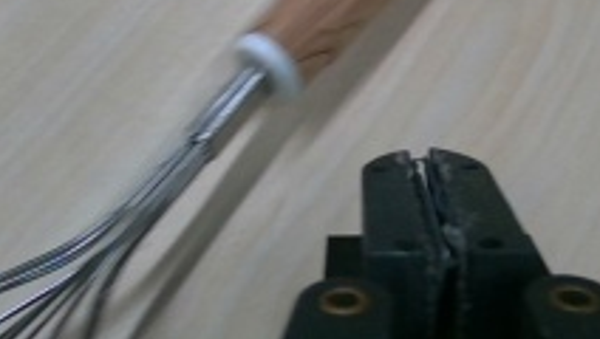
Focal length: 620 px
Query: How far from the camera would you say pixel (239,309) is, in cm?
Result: 13.6 centimetres
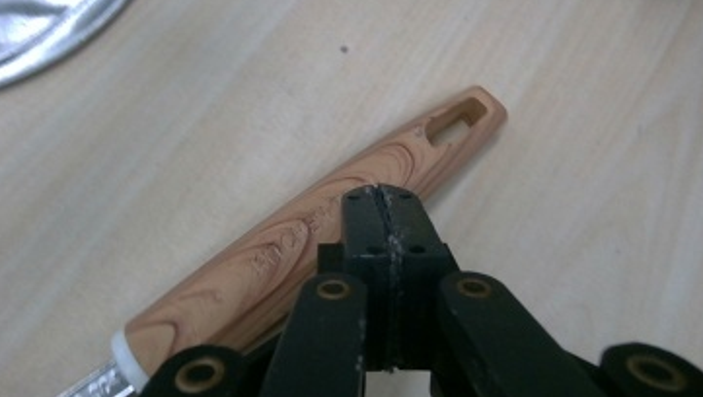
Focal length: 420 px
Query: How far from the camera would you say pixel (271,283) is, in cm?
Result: 9.3 centimetres
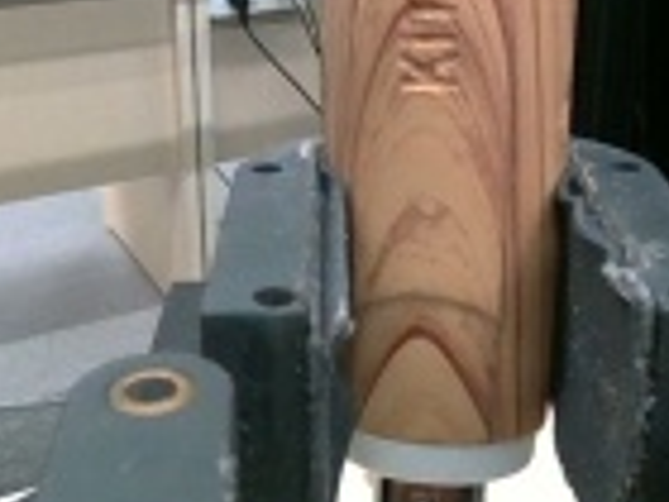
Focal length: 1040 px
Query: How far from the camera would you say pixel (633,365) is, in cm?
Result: 8.2 centimetres
